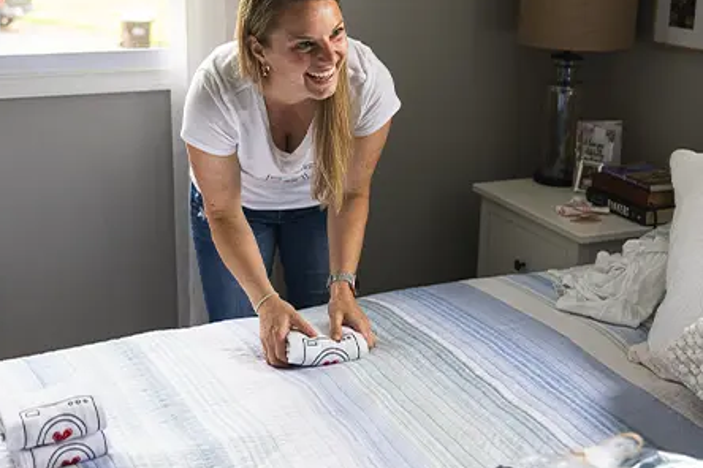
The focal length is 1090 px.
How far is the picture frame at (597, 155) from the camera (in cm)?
287.1
